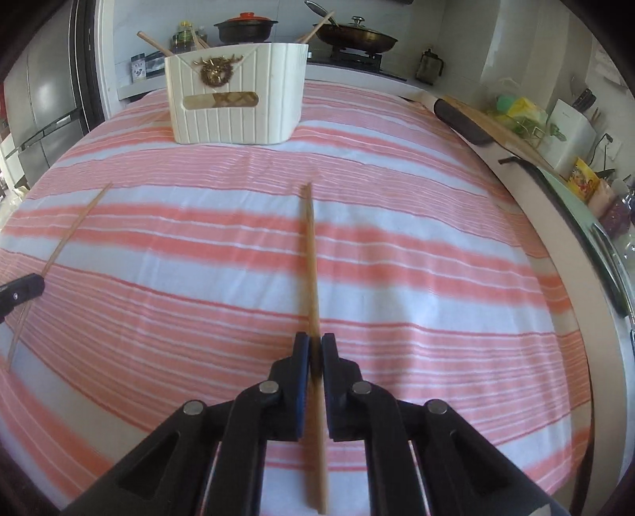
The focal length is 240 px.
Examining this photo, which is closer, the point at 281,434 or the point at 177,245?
the point at 281,434

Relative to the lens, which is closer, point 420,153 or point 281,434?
point 281,434

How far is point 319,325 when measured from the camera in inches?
5.25

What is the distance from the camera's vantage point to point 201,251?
15.5cm

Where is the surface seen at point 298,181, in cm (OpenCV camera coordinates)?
(-1.4, -8.5, 21.2)

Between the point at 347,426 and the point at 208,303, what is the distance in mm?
105

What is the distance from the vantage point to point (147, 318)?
12.1 cm

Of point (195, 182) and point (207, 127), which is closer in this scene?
point (195, 182)

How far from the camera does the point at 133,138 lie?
0.263 m

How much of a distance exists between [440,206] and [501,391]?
0.603 feet

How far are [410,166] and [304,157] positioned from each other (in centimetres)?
13.0

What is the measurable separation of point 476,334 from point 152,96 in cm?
85.0

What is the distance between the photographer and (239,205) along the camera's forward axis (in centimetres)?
18.6

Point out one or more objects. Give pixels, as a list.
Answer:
- lidded wok [357,38]

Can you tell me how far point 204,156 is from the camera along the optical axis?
0.749 ft

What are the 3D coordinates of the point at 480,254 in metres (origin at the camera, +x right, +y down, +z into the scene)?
(0.155, -0.018, 0.187)

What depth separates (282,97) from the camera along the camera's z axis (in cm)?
20.8

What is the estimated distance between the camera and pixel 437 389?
0.116 m
